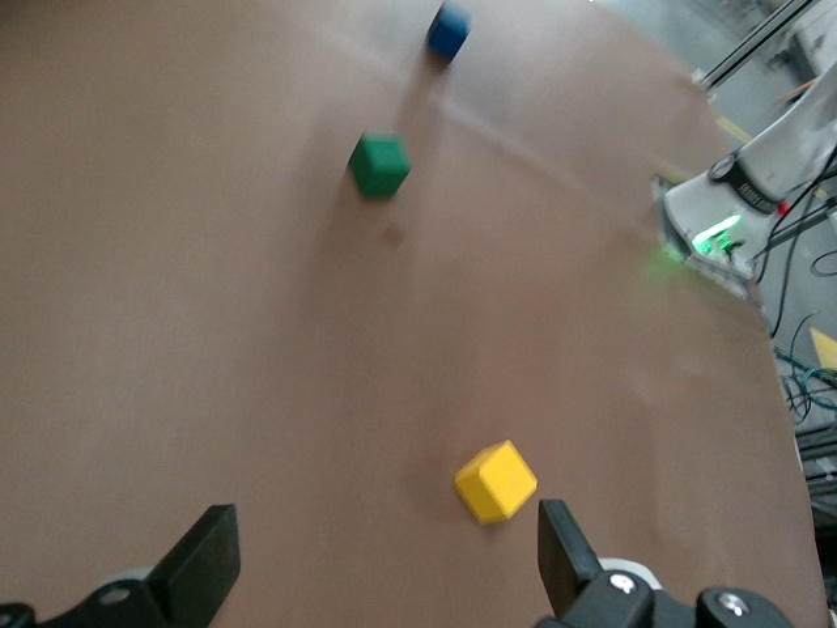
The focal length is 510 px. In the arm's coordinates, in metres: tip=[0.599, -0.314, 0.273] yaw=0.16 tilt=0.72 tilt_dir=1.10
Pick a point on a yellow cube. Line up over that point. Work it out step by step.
Yellow cube: pixel (495, 483)
Spot straight below the gripper: (244, 552)
Error right in the image ≈ 0.212 m
Error up in the image ≈ 0.059 m
Image right, in the arm's axes = (cos(yaw), sin(yaw)) = (cos(0.16), sin(0.16)) = (0.987, 0.159)
Image up, in the arm's axes = (-sin(yaw), cos(yaw)) = (-0.159, 0.987)
Move = error right × image right + error up × image up = 0.212 × (0.987, 0.159) + 0.059 × (-0.159, 0.987) = (0.200, 0.092) m
Goal = tip + move = (0.599, -0.314) + (0.200, 0.092) = (0.799, -0.222) m
Length of the move = √(0.200² + 0.092²) = 0.220 m
Already lined up (within 0.02 m)? 0.220 ≥ 0.02, so no
